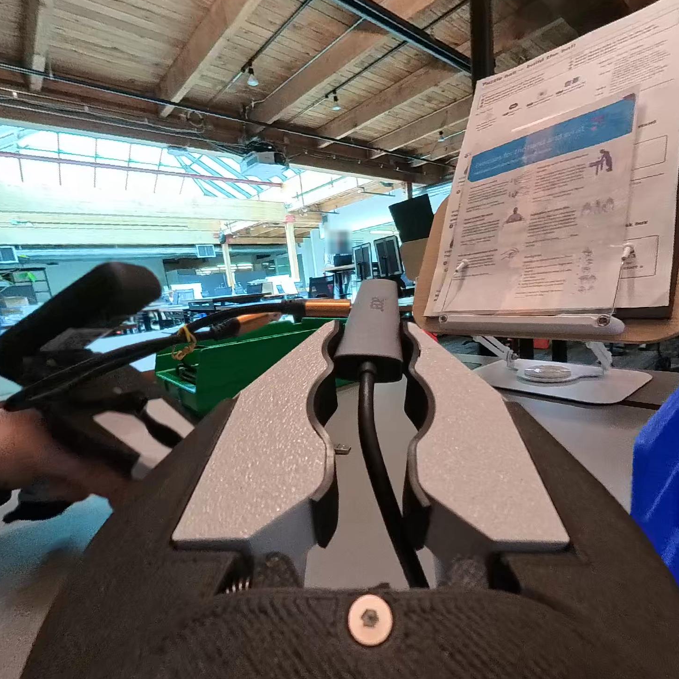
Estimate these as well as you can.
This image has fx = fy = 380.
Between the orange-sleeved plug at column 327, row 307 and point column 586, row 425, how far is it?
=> 13.3 inches
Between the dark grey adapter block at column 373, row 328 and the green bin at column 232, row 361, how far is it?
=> 15.2 inches
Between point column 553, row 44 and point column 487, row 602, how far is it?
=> 244.8 inches
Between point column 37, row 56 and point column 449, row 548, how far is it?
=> 208.9 inches
